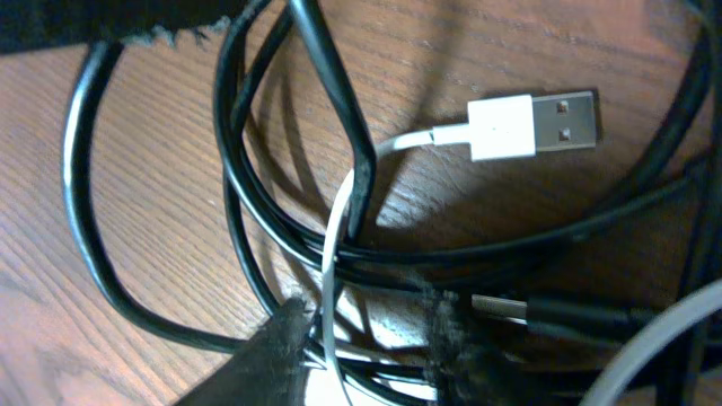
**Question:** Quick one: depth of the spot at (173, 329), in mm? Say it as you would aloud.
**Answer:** One hundred five millimetres.

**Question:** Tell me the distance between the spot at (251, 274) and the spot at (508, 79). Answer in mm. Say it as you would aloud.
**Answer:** Ninety-two millimetres.

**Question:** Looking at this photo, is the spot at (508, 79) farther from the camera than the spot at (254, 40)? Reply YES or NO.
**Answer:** NO.

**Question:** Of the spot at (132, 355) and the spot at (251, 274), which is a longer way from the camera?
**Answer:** The spot at (132, 355).

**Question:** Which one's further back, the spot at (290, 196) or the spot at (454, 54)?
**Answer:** The spot at (290, 196).

